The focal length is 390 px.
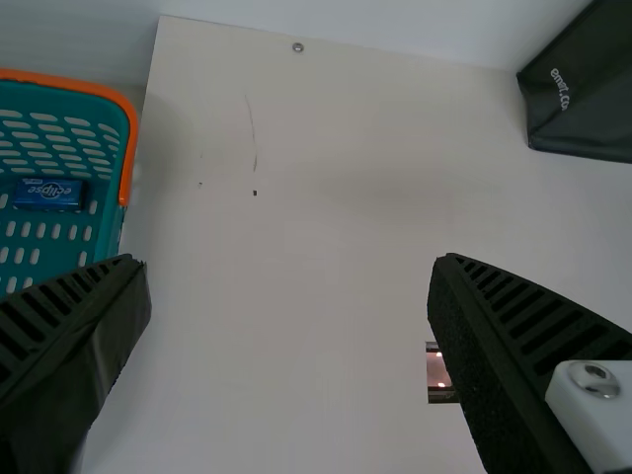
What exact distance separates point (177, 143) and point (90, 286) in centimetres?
35.4

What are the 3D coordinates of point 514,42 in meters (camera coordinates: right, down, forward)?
(0.260, -0.246, 0.499)

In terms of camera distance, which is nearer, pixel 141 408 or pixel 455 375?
pixel 455 375

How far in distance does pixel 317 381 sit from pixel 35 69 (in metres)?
0.568

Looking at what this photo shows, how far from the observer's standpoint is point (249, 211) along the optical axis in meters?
0.410

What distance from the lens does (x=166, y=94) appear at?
434 mm

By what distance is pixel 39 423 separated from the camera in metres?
0.067

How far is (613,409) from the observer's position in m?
0.058

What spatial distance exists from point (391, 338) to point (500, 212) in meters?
0.212

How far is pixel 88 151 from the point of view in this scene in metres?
0.454

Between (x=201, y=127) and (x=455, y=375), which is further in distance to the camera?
(x=201, y=127)

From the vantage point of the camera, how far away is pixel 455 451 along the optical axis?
14.79 inches

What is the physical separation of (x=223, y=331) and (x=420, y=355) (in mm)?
201

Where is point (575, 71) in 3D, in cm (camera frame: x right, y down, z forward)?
(30.5, -18.8, 44.9)

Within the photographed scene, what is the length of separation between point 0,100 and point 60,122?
2.03 inches

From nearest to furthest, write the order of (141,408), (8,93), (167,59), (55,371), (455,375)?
(55,371)
(455,375)
(141,408)
(8,93)
(167,59)

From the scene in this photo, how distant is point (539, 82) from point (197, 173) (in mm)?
449

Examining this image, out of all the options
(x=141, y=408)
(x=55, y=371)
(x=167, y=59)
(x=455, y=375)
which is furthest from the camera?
(x=167, y=59)

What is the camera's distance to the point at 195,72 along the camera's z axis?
0.449m

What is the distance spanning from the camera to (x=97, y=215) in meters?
0.516

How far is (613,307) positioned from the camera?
0.462 metres

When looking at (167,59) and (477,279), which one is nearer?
(477,279)

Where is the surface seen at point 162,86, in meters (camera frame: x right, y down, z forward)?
(-0.175, -0.165, 0.436)
